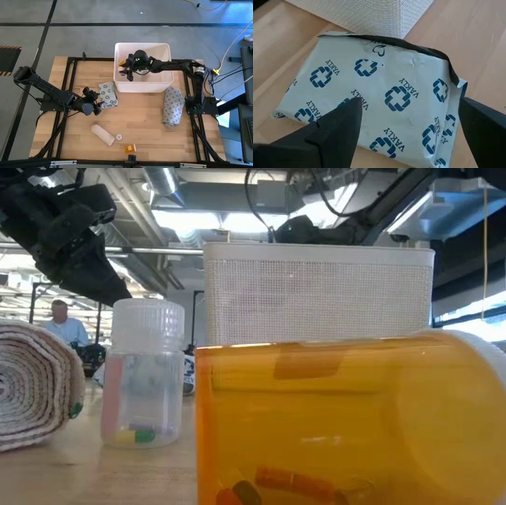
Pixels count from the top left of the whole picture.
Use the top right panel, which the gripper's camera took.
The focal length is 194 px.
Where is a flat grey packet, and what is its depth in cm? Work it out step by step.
Position in the image: (373, 101)
Edges: (360, 145), (400, 39)
Size in pixels = sqrt((400 - 360)**2 + (145 - 39)**2) = 113 px
Physical size ~ 11.7 cm
Distance = focal length * physical size / size in pixels = 194 * 11.7 / 113 = 20.1 cm
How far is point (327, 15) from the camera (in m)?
0.30
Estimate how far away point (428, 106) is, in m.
0.18
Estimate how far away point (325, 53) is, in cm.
21.9
